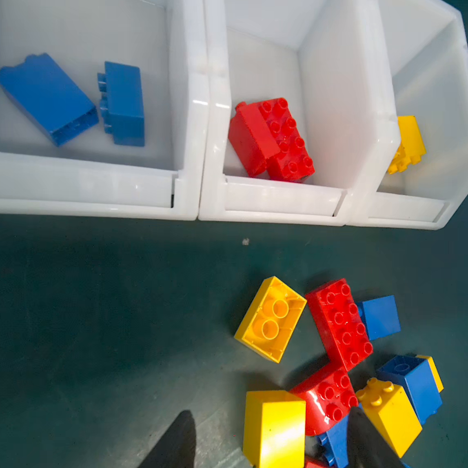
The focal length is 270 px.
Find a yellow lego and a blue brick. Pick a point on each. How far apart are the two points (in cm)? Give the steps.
Yellow lego: pixel (265, 332), depth ≈ 19.1 cm
Blue brick: pixel (42, 90), depth ≈ 16.1 cm
Gap across the image ≈ 19.1 cm
Depth gap = 19.1 - 16.1 = 3.0 cm
Distance = √(gap across the image² + depth gap²) = √(19.1² + 3.0²) = 19.3 cm
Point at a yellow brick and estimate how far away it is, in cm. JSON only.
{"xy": [384, 402], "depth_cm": 21.3}
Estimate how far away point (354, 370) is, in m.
0.239
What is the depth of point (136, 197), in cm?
15.5
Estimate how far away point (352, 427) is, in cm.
8.4
